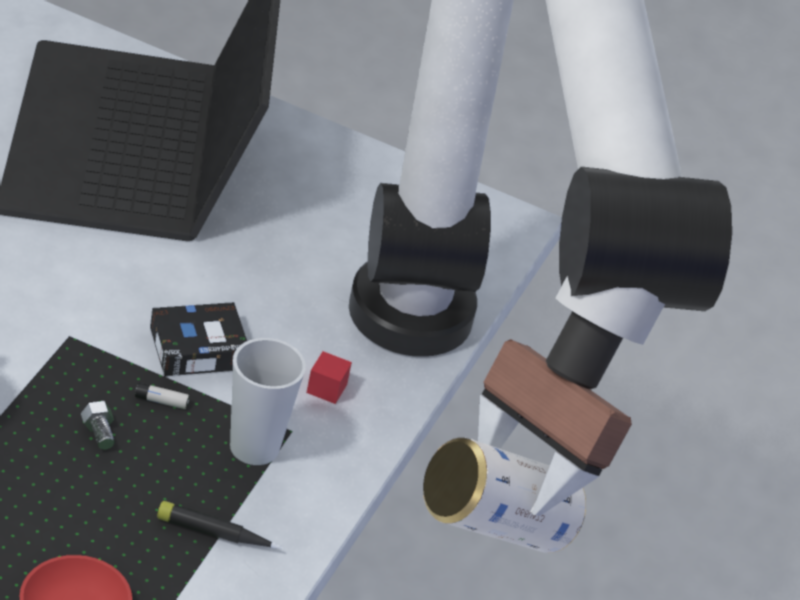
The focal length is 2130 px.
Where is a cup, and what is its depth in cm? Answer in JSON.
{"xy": [263, 397], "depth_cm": 194.5}
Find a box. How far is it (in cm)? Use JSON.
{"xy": [196, 337], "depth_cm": 209.1}
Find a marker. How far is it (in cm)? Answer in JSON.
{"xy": [211, 525], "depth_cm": 193.0}
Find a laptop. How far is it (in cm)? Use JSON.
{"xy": [137, 132], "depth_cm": 234.1}
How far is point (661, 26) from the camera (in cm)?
418.4
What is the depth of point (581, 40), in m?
1.66
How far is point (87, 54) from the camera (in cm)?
243.4
